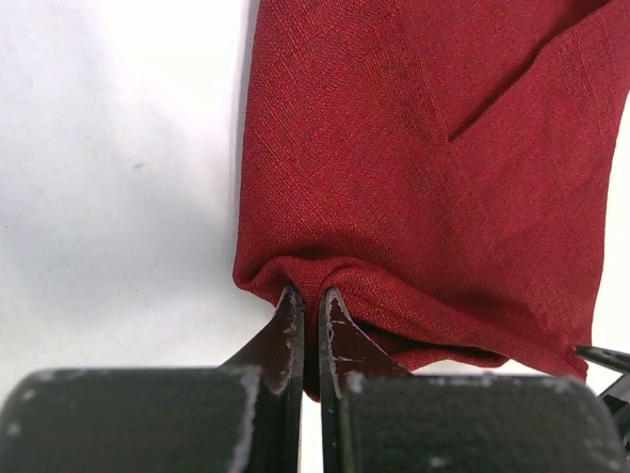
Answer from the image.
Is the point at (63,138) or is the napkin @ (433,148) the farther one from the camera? The napkin @ (433,148) is farther.
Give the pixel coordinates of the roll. I don't see the roll anywhere in the frame.
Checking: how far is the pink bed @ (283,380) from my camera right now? I can't find the pink bed in this picture.
